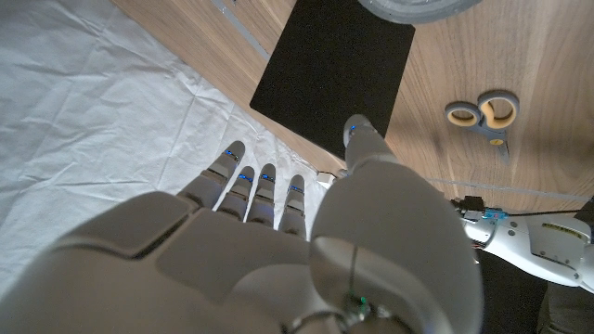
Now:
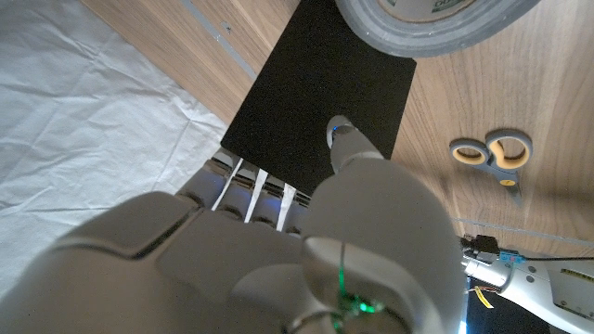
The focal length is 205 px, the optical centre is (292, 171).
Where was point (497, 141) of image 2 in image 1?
[487, 102]
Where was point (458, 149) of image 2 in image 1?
[453, 112]
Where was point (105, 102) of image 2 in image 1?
[114, 80]
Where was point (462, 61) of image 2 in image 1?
[457, 26]
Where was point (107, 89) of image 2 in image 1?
[114, 66]
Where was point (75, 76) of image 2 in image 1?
[84, 54]
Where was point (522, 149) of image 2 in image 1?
[511, 109]
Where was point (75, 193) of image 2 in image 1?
[97, 168]
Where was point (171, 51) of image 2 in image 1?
[174, 25]
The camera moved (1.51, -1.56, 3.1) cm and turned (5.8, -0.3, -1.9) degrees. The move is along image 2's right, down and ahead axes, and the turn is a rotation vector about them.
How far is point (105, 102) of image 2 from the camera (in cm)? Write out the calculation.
Same point in image 1: (114, 80)
Lens distortion: small, but non-square pixels can throw off triangulation
Depth by eye ≈ 42.0 cm
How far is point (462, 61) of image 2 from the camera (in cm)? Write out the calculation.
Same point in image 1: (457, 26)
Lens distortion: small, but non-square pixels can throw off triangulation
Depth by eye ≈ 21.6 cm
